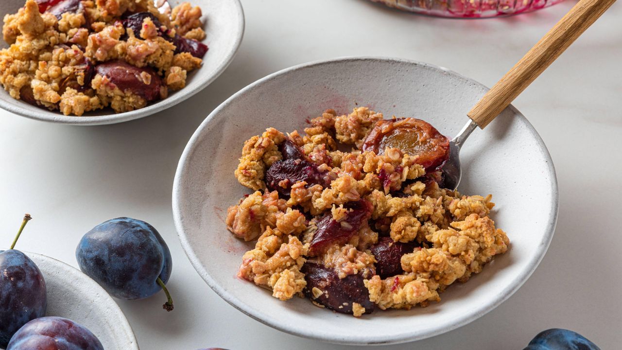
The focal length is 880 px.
- gripper opening for the dark purple plum at (127, 258): 0.041 m.
- the bowl rim at (359, 339) span across: 0.180 m.
- distance from camera to the bowl rim at (359, 339): 0.405 m.
